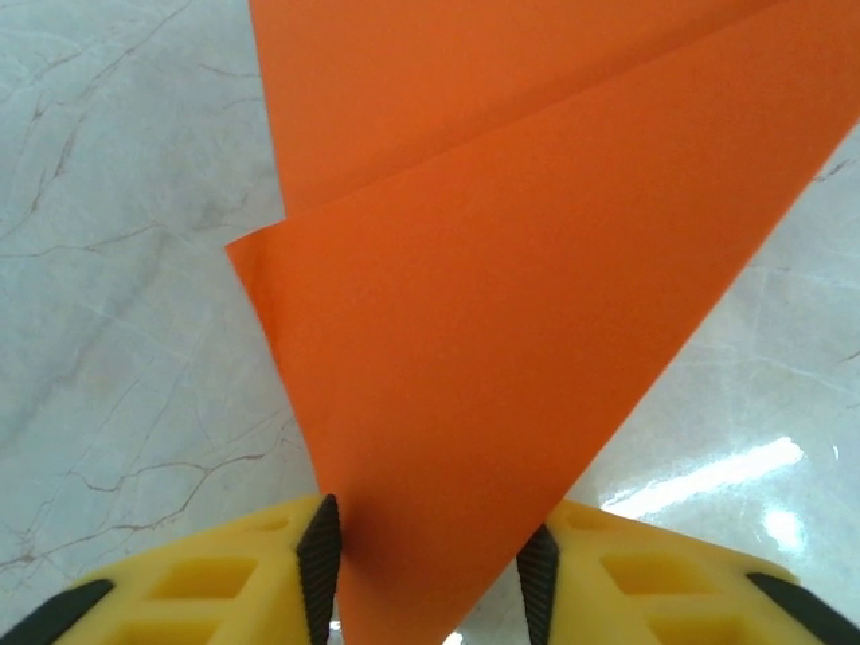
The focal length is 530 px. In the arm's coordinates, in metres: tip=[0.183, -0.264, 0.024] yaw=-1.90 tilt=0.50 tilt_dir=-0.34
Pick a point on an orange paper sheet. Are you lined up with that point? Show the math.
Orange paper sheet: at (493, 261)
Where the gripper would land: (426, 523)
Error right in the picture ≈ 0.011 m
Error up in the picture ≈ 0.045 m
Picture right, in the arm's axes = (cos(yaw), sin(yaw)) = (cos(-1.90), sin(-1.90)) = (-0.323, -0.946)
Picture up, in the arm's axes = (-sin(yaw), cos(yaw)) = (0.946, -0.323)
Move = error right · picture right + error up · picture up = 0.011 · (-0.323, -0.946) + 0.045 · (0.946, -0.323) = (0.039, -0.025) m
New position = tip + move = (0.183, -0.264) + (0.039, -0.025) = (0.222, -0.289) m
Distance to move = √(0.039² + (-0.025)²) = 0.046 m
Lined up (within 0.02 m)? 0.046 ≥ 0.02, so no
